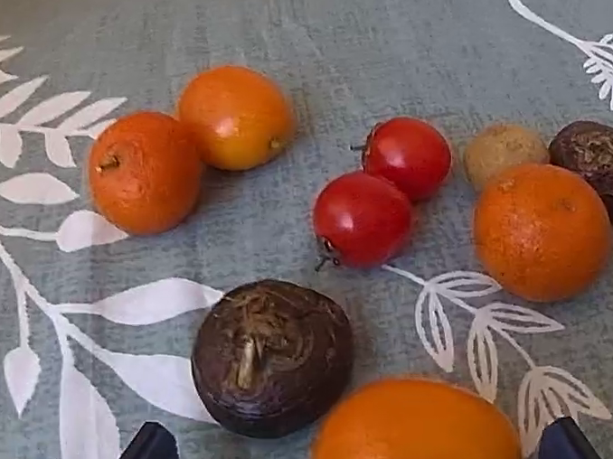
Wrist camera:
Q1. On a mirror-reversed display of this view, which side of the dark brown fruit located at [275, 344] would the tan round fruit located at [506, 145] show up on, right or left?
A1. Left

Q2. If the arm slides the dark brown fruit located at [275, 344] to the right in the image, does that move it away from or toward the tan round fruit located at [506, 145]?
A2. Toward

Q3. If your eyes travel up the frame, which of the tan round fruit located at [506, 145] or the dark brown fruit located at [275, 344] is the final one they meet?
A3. The tan round fruit

